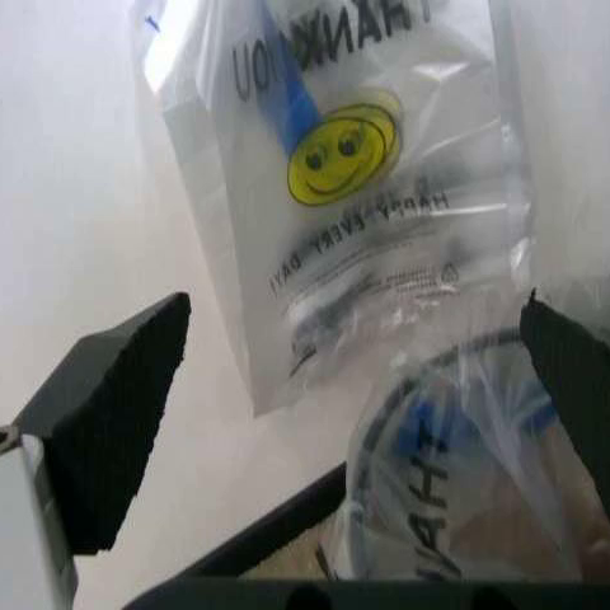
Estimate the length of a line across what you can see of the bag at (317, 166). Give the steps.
Real size ~ 30.7 cm
Opposite edges: (193, 209), (517, 100)
Apparent size = sqrt((517 - 193)**2 + (209 - 100)**2) = 342 px
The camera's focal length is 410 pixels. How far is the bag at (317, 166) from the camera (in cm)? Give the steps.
Depth = focal length * real size / apparent size = 410 * 30.7 / 342 = 36.8 cm
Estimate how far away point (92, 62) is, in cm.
35.5
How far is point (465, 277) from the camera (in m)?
0.433
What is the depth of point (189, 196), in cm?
35.6
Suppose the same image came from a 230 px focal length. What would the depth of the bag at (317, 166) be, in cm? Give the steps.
Depth = focal length * real size / apparent size = 230 * 30.7 / 342 = 20.6 cm
